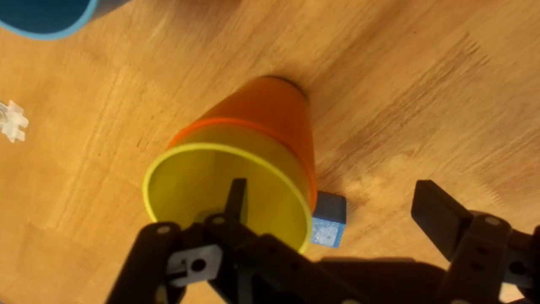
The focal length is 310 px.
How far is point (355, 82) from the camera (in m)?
0.196
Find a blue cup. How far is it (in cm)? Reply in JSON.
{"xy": [42, 14], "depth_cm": 13.9}
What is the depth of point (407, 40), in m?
0.177
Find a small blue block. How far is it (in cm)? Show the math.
Position in the image: (329, 219)
Edges: (323, 246), (334, 195)
Size in pixels = sqrt((334 - 323)^2 + (246 - 195)^2) = 52 px
Real size ≈ 4.0 cm
Distance from the camera = focal length * real size / size in pixels = 310 * 4.0 / 52 = 23.8 cm
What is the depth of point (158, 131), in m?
0.251
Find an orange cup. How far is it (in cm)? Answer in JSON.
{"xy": [270, 105], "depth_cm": 15.7}
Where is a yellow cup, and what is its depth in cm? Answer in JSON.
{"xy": [190, 181], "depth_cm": 18.1}
